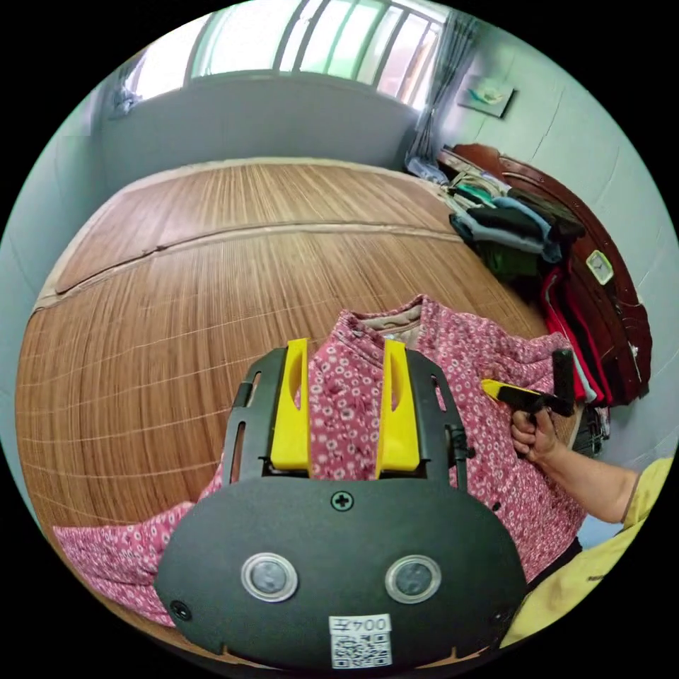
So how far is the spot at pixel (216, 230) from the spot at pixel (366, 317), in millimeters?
~396 mm
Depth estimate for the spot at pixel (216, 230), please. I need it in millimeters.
~359 mm
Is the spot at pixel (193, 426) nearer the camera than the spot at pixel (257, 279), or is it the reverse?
the spot at pixel (193, 426)
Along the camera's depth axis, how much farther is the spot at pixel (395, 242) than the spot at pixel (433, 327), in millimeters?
~164 mm
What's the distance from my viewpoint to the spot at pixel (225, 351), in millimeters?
~244 mm
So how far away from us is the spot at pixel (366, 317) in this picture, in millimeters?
~300 mm
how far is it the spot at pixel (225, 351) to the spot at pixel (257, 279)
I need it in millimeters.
~138 mm
